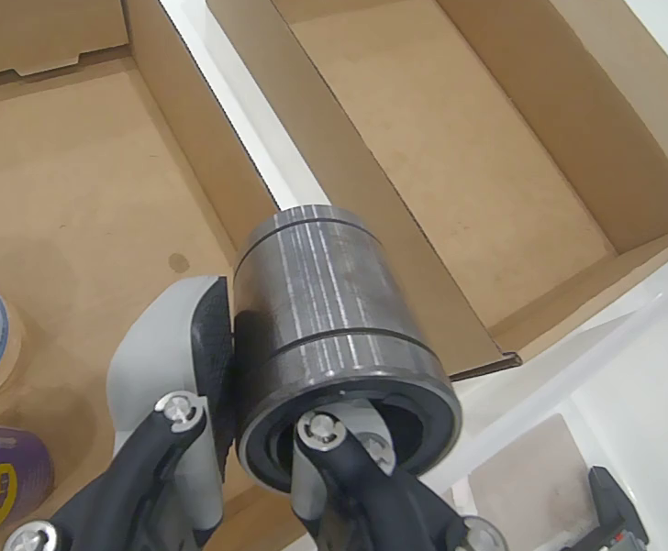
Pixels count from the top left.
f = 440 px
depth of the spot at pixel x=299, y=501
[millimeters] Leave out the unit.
99
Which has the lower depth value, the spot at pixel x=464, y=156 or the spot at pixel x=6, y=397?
spot at pixel x=6, y=397
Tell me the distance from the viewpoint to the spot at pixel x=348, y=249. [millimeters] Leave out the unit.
134
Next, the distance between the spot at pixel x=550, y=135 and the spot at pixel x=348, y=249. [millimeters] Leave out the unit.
320
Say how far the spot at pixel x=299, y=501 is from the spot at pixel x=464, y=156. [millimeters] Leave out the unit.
314
